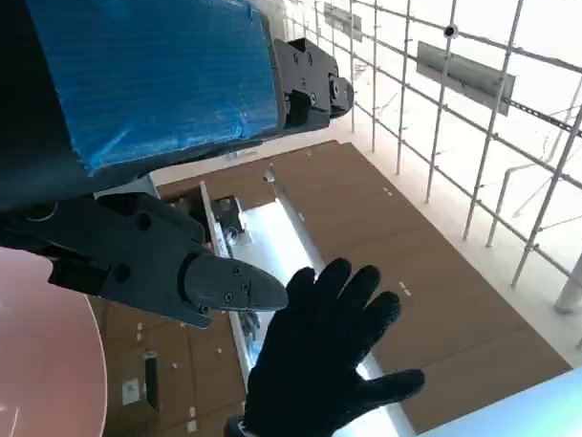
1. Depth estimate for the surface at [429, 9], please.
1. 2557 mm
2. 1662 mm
1
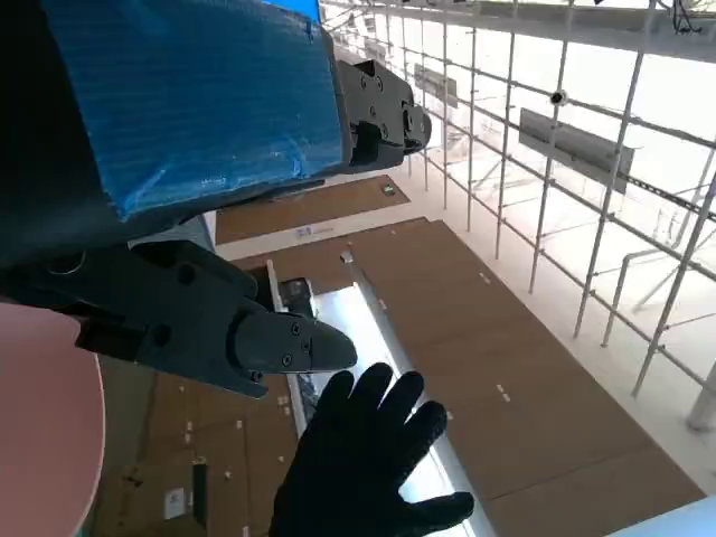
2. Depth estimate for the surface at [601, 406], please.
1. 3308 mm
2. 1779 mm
2
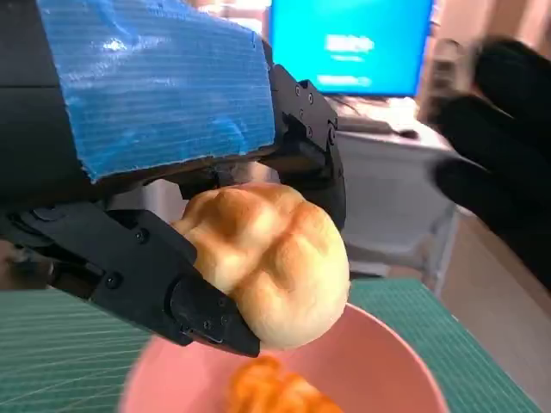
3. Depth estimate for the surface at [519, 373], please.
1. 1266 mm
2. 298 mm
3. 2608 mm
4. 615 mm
1
